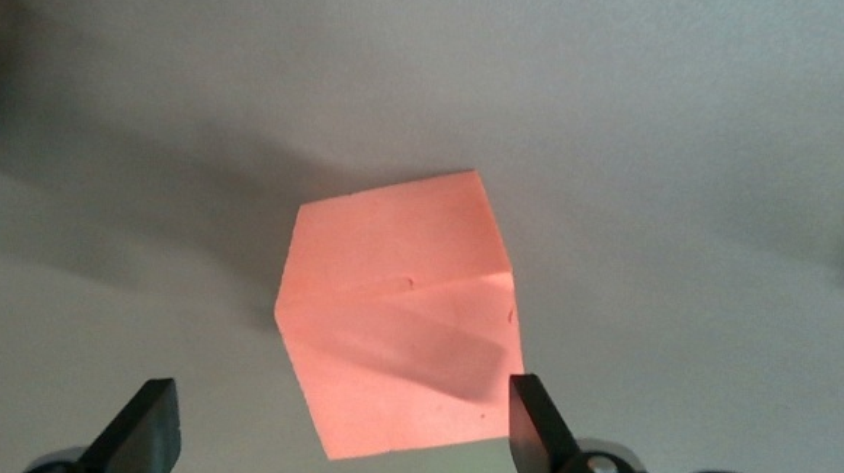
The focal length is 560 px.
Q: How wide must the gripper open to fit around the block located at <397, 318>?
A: 0.060 meters
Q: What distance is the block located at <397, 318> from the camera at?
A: 0.142 meters
